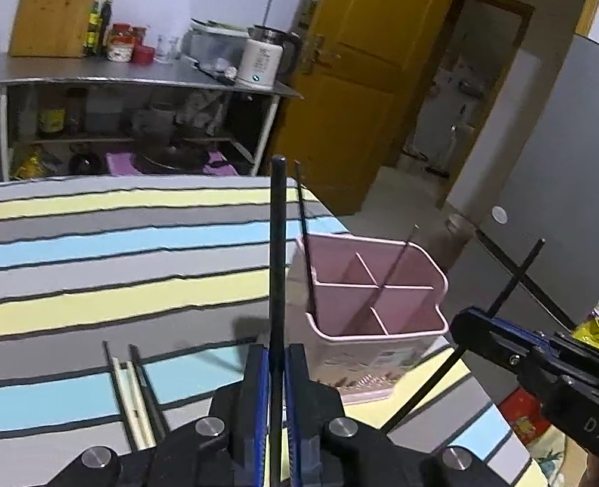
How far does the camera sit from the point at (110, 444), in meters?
The depth is 0.236m.

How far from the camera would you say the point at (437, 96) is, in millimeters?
The depth is 3467mm.

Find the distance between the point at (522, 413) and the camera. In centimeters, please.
Around 110.8cm.

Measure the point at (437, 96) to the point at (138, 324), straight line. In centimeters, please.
~388.1cm

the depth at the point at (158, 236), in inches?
The camera is 18.3in from the point at (158, 236).

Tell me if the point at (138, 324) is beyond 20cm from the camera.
Yes.

